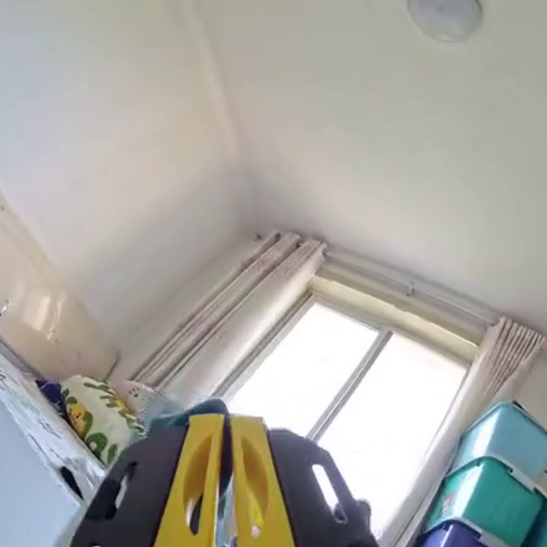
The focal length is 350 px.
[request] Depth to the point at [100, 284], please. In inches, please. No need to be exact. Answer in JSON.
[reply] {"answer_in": 91}
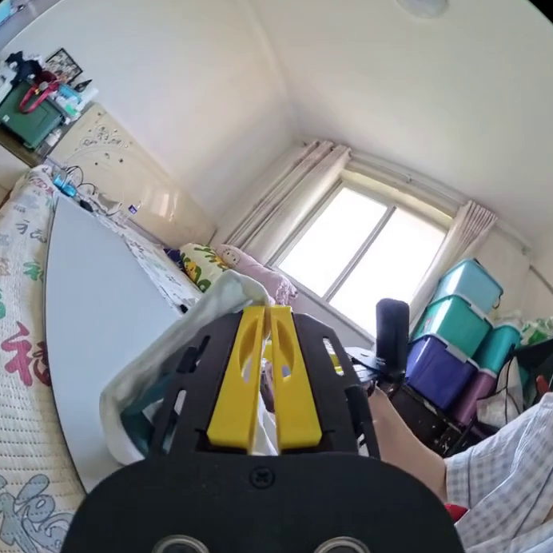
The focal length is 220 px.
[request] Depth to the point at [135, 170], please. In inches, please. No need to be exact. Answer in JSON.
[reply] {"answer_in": 64}
